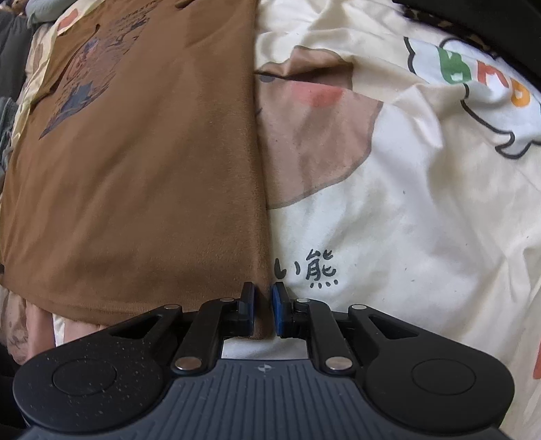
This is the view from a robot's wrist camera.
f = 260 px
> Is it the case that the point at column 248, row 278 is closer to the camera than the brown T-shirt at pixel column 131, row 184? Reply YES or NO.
YES
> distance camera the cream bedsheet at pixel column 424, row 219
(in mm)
124 mm
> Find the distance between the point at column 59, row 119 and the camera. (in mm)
271 mm
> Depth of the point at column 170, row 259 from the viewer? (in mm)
160 mm
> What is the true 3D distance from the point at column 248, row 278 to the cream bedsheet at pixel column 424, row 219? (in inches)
4.2 in
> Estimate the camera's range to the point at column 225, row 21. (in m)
0.212 m
